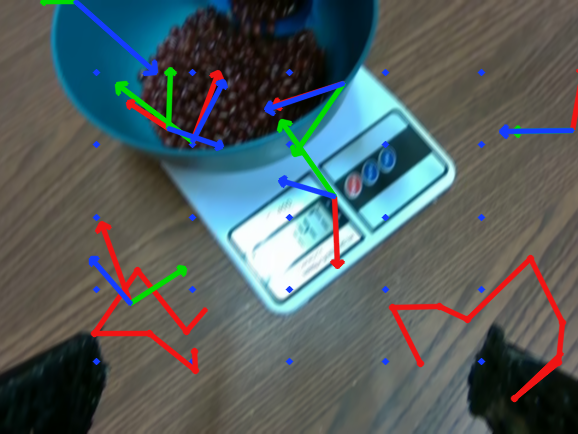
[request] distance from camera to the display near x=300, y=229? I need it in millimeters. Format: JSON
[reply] {"answer_mm": 245}
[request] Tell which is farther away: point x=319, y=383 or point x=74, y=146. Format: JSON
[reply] {"answer": "point x=74, y=146"}
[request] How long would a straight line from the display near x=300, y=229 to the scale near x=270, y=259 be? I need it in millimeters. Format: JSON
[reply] {"answer_mm": 26}
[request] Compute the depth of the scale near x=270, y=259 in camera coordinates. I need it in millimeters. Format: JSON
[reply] {"answer_mm": 242}
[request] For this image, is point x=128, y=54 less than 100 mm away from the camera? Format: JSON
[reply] {"answer": false}
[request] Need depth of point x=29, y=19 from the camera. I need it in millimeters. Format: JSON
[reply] {"answer_mm": 340}
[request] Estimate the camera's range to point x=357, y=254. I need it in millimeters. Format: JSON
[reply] {"answer_mm": 241}
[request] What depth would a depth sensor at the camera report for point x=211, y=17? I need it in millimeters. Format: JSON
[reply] {"answer_mm": 262}
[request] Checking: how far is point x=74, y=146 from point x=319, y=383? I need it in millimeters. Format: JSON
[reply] {"answer_mm": 245}
